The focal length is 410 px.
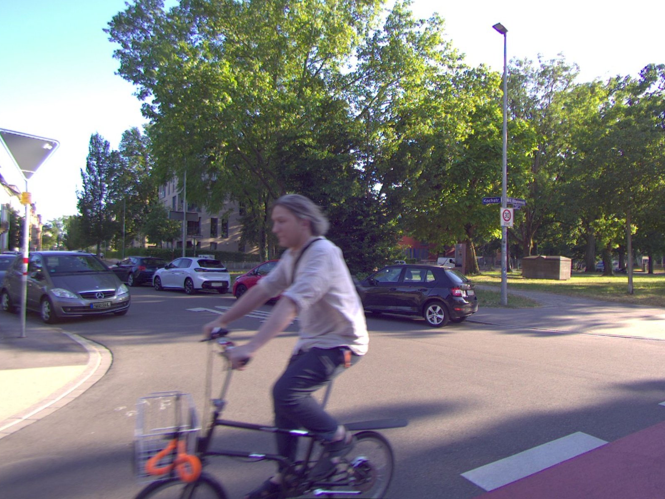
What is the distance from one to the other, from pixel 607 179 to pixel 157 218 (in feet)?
134

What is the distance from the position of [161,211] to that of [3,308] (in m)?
37.1

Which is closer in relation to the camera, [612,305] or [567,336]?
[567,336]

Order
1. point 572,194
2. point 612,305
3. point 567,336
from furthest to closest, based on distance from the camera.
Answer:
point 572,194 → point 612,305 → point 567,336

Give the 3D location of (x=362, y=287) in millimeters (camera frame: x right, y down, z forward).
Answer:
(161, 196, 2151)

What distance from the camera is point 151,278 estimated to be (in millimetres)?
21885

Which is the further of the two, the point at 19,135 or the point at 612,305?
the point at 612,305

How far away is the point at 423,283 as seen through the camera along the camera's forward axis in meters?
9.90

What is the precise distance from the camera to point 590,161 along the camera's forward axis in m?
16.6

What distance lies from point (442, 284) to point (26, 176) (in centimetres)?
859

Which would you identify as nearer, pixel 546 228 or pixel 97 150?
pixel 97 150

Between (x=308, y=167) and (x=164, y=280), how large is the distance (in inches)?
346

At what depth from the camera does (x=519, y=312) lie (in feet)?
37.3

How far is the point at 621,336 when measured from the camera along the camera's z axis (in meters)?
8.41

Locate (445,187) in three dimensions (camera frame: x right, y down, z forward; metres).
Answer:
(7.85, -4.11, 28.26)

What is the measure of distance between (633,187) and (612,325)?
7.94m

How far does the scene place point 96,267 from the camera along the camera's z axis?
1040 centimetres

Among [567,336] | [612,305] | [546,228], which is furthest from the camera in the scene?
[546,228]

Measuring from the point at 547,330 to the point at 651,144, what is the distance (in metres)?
11.4

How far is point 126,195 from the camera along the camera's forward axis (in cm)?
6218

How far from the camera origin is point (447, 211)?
26.1 metres

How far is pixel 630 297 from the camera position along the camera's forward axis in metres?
14.8

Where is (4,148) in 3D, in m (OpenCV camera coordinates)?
(-5.62, -1.67, 7.20)
